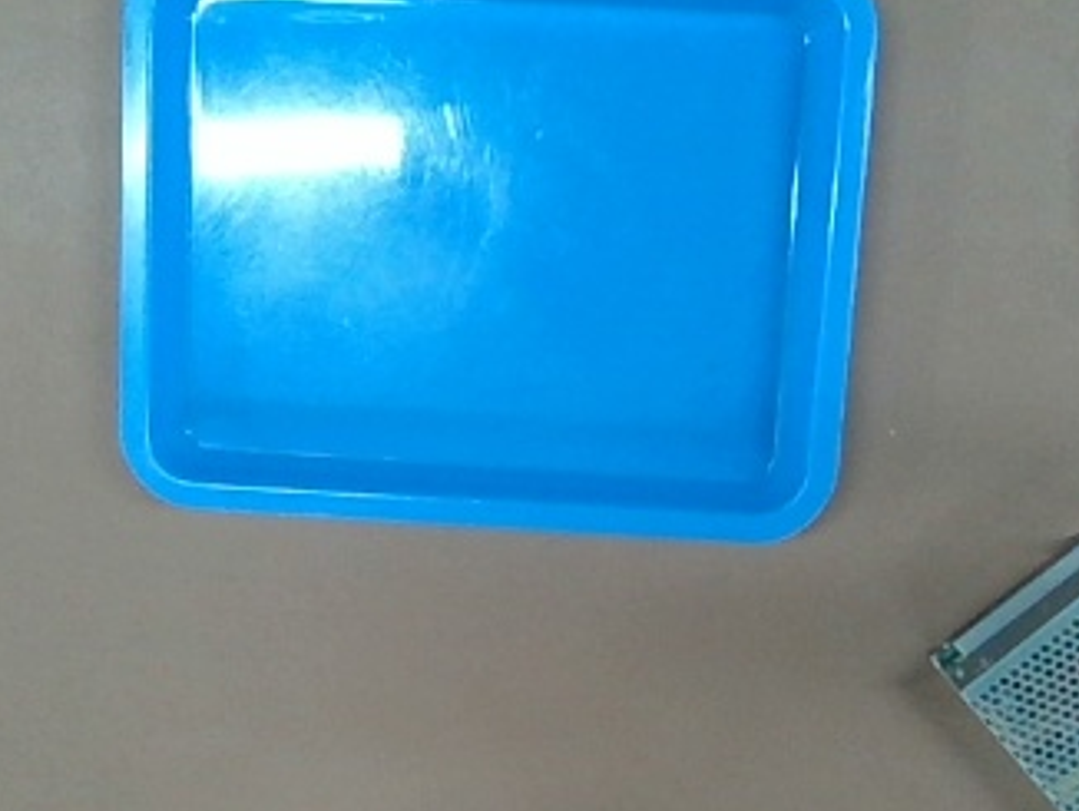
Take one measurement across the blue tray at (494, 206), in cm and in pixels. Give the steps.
Real size ≈ 33.4 cm
Edges: (125, 209), (855, 249)
Size in the image = √((855 − 125)² + (249 − 209)²) = 731 px
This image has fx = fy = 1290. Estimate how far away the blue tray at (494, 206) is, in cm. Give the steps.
Depth = focal length × real size / size in the image = 1290 × 33.4 / 731 = 58.9 cm
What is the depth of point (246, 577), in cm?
64.3
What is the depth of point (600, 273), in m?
0.610
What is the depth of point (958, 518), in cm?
62.5
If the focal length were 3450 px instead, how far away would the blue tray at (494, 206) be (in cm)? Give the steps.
Depth = focal length × real size / size in the image = 3450 × 33.4 / 731 = 157.6 cm
